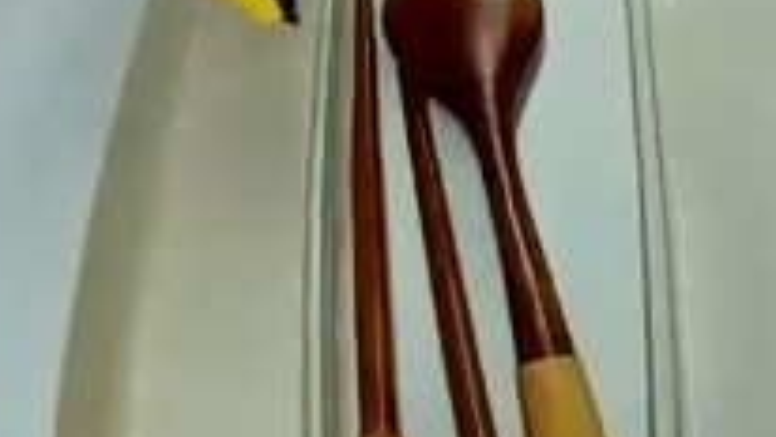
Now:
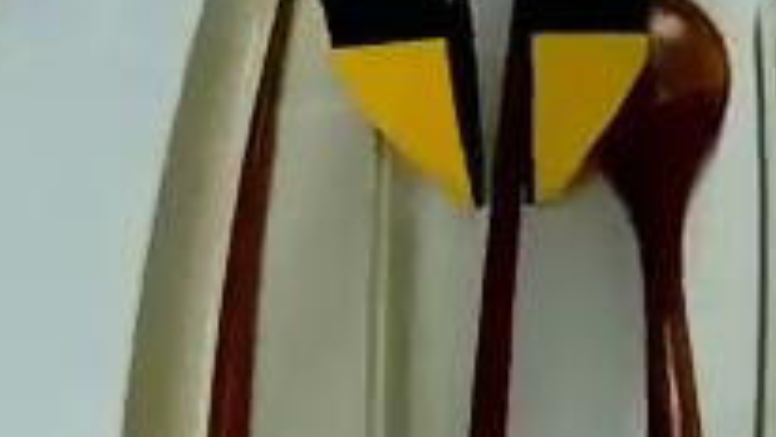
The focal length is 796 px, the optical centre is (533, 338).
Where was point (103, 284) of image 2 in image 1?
[24, 247]
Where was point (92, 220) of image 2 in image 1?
[16, 195]
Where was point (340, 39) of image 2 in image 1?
moved
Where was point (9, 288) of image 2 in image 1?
out of view
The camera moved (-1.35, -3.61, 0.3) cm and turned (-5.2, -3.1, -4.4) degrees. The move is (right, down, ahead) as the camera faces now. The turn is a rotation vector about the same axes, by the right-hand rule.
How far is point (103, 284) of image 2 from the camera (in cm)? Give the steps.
Same point in image 1: (24, 247)
Lens distortion: too large to triangulate
Depth: about 17.5 cm
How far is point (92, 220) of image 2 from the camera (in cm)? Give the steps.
Same point in image 1: (16, 195)
Lens distortion: too large to triangulate
Depth: about 18.3 cm
